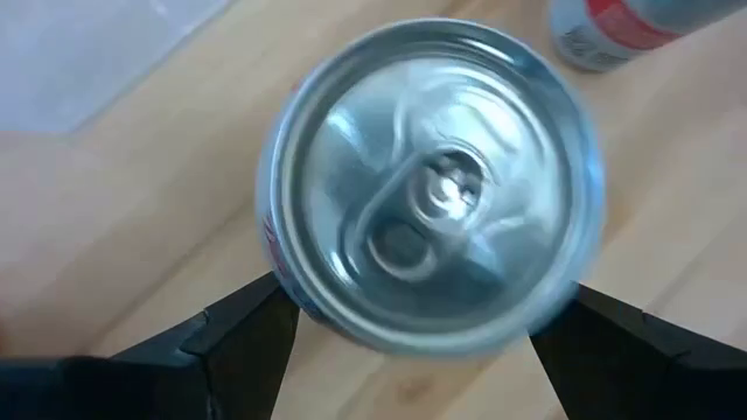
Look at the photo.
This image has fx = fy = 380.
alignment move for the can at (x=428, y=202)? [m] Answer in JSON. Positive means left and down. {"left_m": -0.001, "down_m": -0.030}
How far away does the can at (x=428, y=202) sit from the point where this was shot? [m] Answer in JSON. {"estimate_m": 0.080}
